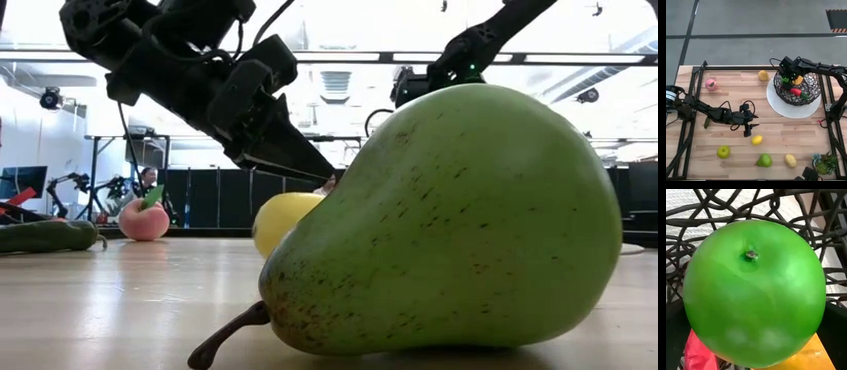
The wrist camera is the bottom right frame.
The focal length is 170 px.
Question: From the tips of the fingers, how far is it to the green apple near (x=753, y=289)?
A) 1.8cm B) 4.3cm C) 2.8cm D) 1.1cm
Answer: B)

